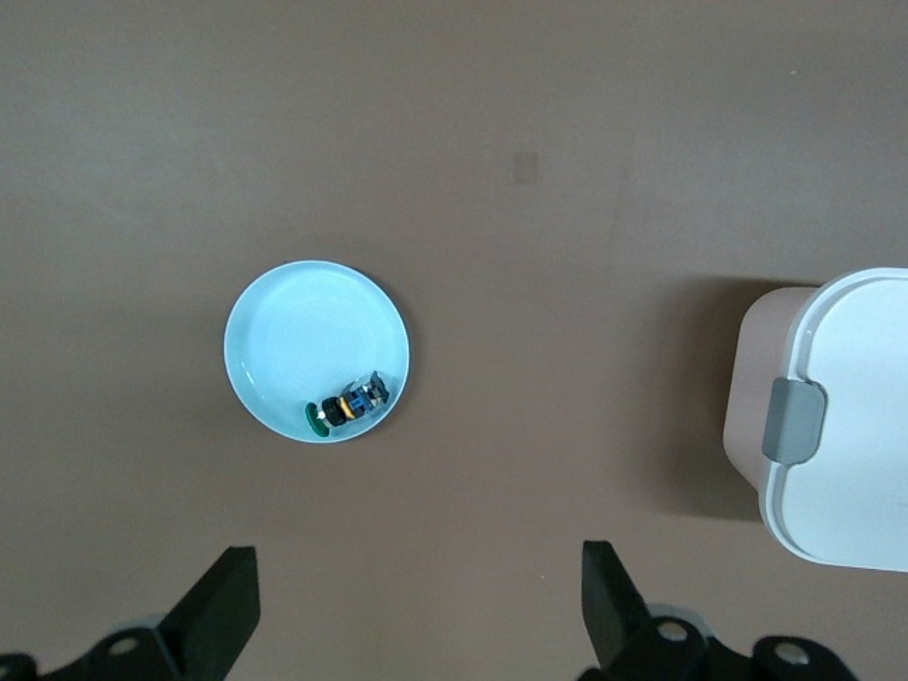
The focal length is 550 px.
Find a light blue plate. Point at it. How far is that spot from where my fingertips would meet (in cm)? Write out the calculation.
Where the fingertips would meet: at (423, 554), depth ≈ 16.4 cm
Light blue plate: at (314, 325), depth ≈ 55.7 cm
Ahead = object depth - fingertip depth = 55.7 - 16.4 = 39.3 cm
Right of the fingertips ≈ -13.6 cm
Down from the fingertips ≈ -8.4 cm
Straight-line distance = sqrt(ahead^2 + right^2 + down^2) = sqrt(39.3^2 + (-13.6)^2 + (-8.4)^2) = 42.4 cm
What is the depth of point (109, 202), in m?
0.541
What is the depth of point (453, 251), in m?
0.543
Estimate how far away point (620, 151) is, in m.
0.523
